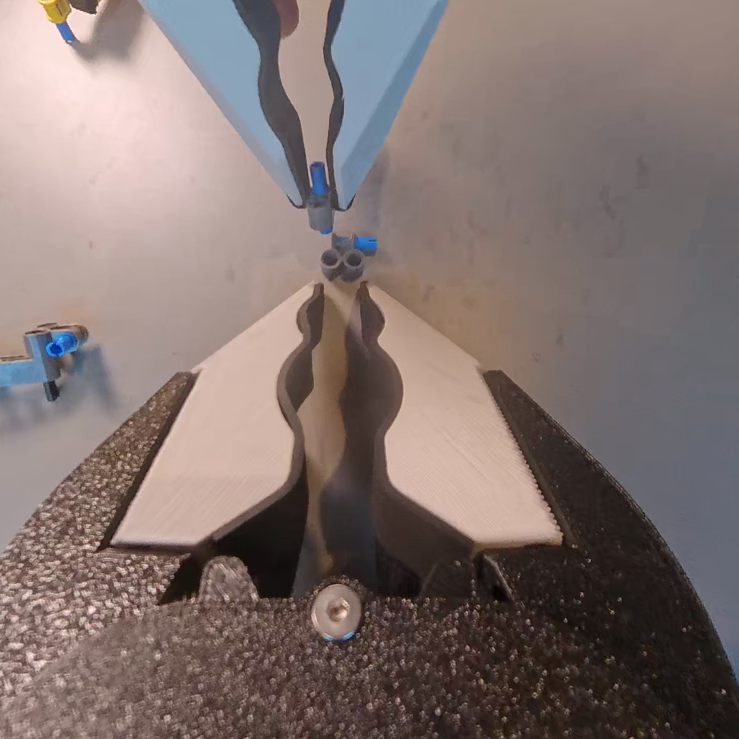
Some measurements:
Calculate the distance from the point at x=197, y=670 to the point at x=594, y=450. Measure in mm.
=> 135 mm
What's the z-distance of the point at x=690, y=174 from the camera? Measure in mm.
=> 165 mm
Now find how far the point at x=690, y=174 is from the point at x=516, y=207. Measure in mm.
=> 68 mm
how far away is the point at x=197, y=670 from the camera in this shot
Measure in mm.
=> 49 mm
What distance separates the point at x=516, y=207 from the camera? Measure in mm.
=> 161 mm
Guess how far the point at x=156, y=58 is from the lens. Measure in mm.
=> 165 mm
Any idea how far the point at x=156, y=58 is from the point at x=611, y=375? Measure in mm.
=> 212 mm
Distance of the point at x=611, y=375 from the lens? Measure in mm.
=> 153 mm
